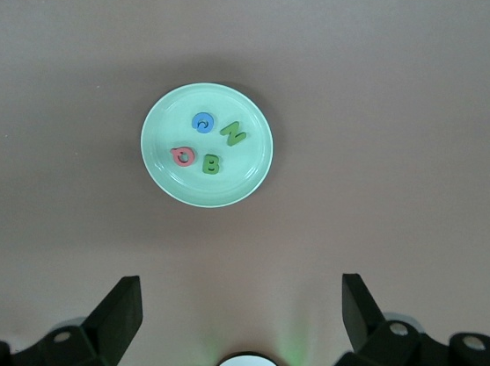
**Relative to the claw's center line in the wrist camera, how far up or down is the pale mint green plate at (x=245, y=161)?**
up by 7 mm

**How far is the pale mint green plate beyond where the jaws currently end, along the gripper axis?**
384 mm

